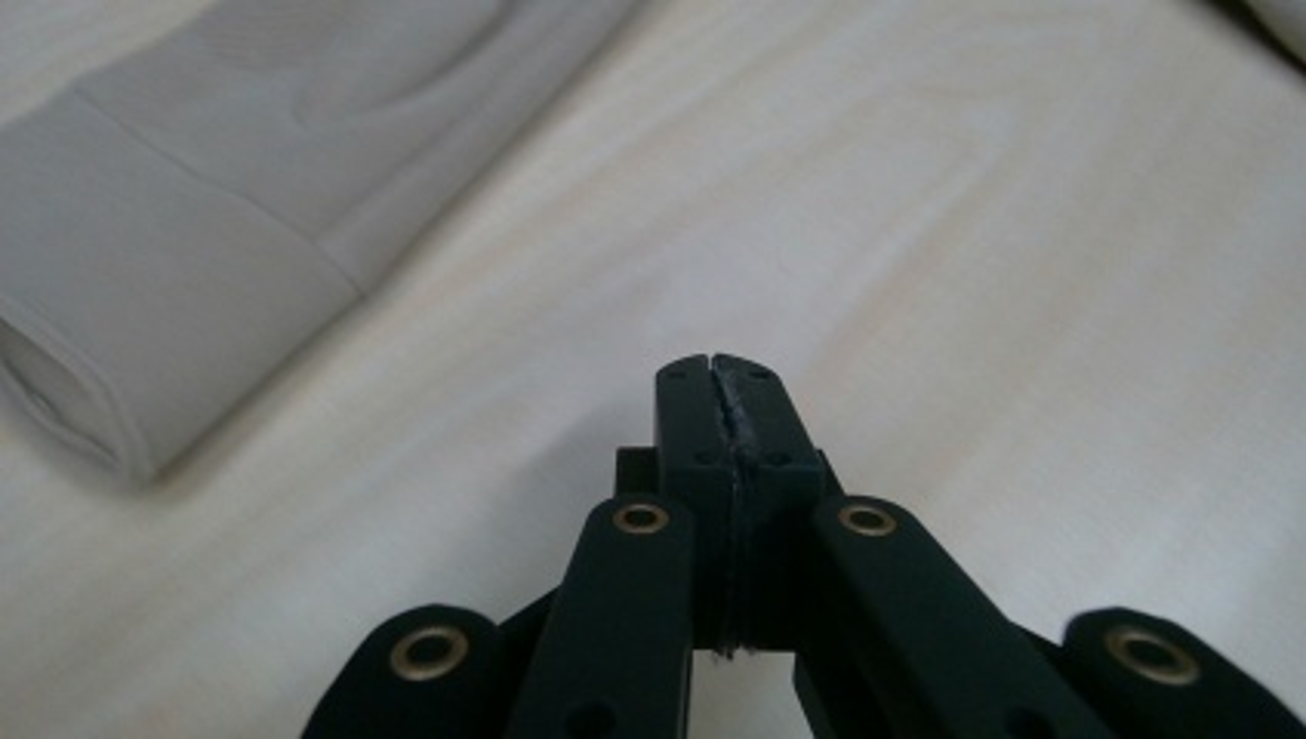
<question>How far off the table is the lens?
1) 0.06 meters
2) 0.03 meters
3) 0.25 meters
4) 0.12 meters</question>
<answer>4)</answer>
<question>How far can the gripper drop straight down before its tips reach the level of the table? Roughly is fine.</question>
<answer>0.02 meters.</answer>
